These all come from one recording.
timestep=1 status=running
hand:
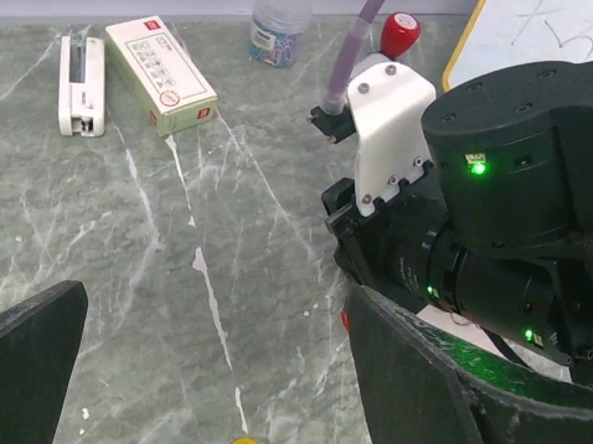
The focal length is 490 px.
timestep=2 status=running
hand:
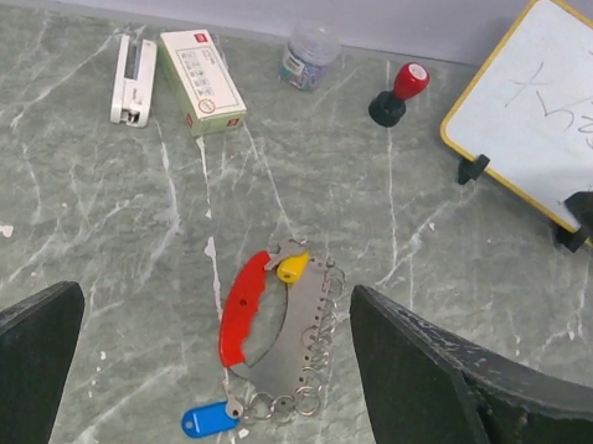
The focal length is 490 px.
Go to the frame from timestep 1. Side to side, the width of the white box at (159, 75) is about 6.2 centimetres.
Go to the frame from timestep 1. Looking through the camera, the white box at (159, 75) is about 42.6 centimetres away.
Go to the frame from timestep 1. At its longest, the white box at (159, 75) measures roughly 11.7 centimetres.
